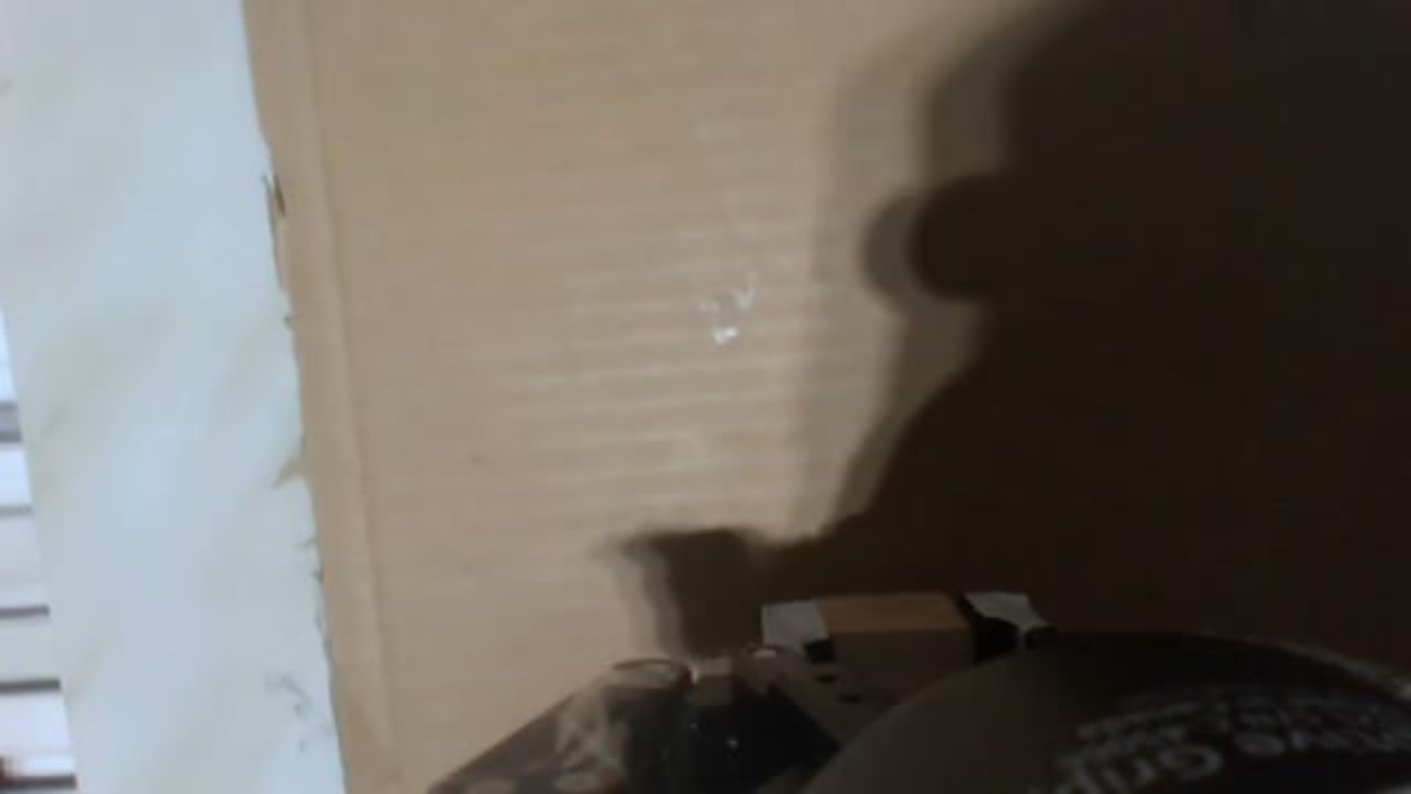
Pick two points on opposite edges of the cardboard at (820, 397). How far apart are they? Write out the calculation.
Actual size ≈ 23.2 cm
Edge pixels: (303, 397), (1293, 397)
Apparent size = 1293 − 303 = 990 px
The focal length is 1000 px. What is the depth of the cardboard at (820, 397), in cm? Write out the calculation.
Distance = focal length × actual size / apparent size = 1000 × 23.2 / 990 = 23.4 cm
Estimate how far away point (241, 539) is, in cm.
24.8
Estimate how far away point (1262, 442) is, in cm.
23.1
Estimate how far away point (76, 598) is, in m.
0.25
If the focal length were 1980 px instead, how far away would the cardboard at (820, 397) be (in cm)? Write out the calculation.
Distance = focal length × actual size / apparent size = 1980 × 23.2 / 990 = 46.4 cm
